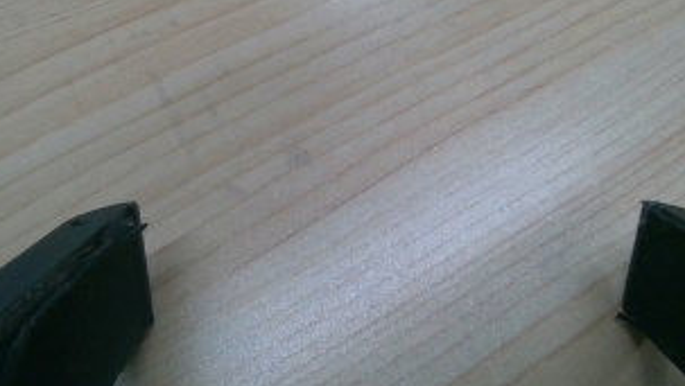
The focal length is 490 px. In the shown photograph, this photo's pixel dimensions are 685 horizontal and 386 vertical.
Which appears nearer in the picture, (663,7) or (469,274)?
(469,274)

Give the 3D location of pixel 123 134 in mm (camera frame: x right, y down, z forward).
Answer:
(-52, -14, 115)

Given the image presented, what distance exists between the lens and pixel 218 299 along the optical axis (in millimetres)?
98

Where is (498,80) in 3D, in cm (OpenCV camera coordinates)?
(3.9, -2.8, 12.2)

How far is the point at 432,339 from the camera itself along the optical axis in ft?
0.31

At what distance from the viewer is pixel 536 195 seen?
108mm

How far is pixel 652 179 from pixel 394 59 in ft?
0.22

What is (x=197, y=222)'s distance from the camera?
105mm

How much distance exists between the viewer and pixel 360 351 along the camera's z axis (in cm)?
9.4

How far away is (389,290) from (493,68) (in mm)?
63

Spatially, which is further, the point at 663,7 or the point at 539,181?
the point at 663,7

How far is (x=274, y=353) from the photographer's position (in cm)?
9.4

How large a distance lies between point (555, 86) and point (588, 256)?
0.04 meters

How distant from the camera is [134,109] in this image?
0.12 m

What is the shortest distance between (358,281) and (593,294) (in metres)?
0.05

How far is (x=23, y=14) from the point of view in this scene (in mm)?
131

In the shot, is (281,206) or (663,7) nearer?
(281,206)

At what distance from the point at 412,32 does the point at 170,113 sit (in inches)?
2.56

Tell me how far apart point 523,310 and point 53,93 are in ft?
0.39

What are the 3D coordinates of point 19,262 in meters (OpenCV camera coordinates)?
(-0.042, 0.009, 0.063)

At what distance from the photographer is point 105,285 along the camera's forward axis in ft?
0.23
